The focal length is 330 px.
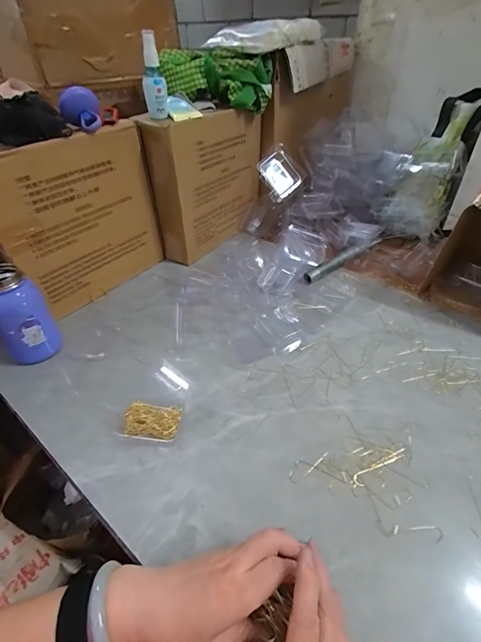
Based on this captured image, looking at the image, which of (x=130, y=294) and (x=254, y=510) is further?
(x=130, y=294)

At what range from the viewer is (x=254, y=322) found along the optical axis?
0.58 metres

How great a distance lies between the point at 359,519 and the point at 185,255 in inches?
22.44

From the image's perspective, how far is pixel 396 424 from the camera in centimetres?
43.1

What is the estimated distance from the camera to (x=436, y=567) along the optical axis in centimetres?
31.4

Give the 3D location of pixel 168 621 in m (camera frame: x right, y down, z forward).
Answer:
(-0.053, 0.224, 0.254)

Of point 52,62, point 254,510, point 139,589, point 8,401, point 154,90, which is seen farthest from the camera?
point 52,62

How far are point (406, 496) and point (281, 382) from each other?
201 mm

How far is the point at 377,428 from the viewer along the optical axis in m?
0.43

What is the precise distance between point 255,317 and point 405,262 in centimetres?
36.3

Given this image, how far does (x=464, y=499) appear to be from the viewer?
1.184 feet

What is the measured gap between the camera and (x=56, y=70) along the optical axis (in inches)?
24.93

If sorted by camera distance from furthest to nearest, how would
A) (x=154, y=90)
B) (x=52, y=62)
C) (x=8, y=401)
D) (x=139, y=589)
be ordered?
(x=52, y=62) > (x=154, y=90) > (x=8, y=401) > (x=139, y=589)

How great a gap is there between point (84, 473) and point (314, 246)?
0.58 meters

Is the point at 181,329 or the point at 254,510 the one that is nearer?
the point at 254,510

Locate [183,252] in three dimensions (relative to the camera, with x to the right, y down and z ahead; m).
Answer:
(-0.123, -0.149, 0.724)

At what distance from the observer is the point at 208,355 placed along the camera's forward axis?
0.53 meters

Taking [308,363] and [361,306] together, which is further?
[361,306]

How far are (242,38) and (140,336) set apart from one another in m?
0.59

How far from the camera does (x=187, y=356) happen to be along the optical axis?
52.9 centimetres

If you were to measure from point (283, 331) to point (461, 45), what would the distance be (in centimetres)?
78.8

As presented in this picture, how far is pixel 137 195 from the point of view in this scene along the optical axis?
2.118ft

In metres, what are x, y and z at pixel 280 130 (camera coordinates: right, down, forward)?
(0.090, -0.432, 0.747)
